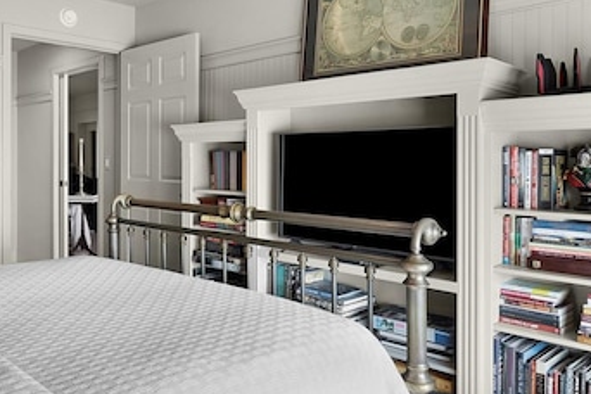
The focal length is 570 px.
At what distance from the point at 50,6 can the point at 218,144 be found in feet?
5.38

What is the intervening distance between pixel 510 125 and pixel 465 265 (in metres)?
0.58

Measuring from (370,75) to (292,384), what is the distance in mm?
1759

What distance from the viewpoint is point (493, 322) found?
7.81ft

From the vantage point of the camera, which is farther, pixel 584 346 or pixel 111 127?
pixel 111 127

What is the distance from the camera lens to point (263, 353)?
1169mm

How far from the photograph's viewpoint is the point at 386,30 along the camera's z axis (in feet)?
9.52

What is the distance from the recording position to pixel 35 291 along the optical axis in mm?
1658

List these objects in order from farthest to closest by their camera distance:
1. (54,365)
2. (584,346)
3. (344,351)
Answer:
(584,346)
(344,351)
(54,365)

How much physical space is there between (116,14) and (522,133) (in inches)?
125

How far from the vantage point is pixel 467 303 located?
2.39m

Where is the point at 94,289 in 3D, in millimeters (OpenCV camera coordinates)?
(-626, 286, 1710)

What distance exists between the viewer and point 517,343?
7.86 feet

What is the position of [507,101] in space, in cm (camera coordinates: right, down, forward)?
(79, -37, 225)

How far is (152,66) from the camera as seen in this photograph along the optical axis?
406cm

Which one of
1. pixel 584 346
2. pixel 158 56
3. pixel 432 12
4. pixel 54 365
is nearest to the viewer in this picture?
pixel 54 365

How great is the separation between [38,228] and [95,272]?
13.2ft

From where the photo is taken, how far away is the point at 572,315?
241cm

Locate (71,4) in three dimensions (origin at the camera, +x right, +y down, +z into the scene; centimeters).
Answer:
(-167, -144, 400)

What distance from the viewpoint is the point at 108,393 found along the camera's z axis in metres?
0.94

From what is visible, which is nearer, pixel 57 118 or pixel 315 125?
pixel 315 125

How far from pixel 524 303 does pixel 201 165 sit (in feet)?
6.76

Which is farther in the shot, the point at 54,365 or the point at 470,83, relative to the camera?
the point at 470,83
